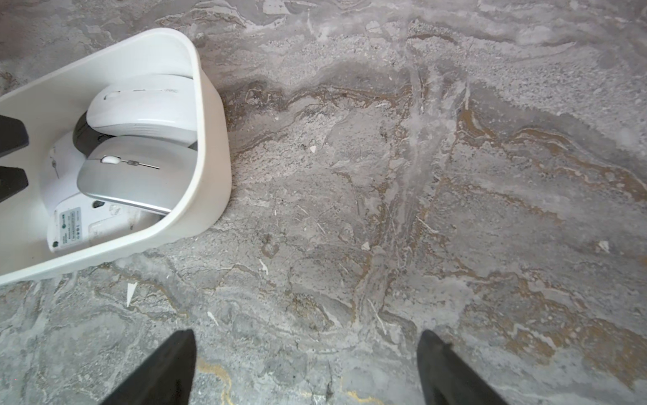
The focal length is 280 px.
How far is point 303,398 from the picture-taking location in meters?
0.200

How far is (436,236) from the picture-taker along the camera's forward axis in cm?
20.7

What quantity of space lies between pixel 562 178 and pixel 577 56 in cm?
9.3

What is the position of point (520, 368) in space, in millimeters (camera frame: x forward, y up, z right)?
(183, -93, 118)

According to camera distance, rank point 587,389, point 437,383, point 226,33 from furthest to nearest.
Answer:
1. point 226,33
2. point 587,389
3. point 437,383

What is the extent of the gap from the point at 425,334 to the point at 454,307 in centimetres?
11.4

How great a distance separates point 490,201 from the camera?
0.677ft

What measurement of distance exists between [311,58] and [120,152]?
18.3 cm

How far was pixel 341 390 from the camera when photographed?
7.76 inches

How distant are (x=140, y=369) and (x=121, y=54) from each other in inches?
10.17

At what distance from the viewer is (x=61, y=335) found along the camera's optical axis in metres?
0.244

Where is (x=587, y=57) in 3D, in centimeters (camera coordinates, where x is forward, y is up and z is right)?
(21.6, 10.2, 19.6)

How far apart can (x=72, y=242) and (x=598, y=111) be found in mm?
413

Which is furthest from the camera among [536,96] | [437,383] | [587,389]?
[536,96]

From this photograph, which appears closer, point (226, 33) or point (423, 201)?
point (423, 201)

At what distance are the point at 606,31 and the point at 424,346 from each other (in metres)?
0.273

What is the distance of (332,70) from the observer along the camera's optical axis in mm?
254

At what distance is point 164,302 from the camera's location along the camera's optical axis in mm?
234

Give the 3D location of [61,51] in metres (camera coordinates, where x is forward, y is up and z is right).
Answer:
(0.341, 0.188, -0.351)

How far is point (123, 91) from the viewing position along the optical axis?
0.232 metres

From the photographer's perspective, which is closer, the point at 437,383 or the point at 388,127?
the point at 437,383

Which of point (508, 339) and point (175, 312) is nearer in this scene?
point (508, 339)

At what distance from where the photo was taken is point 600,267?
18.7 cm
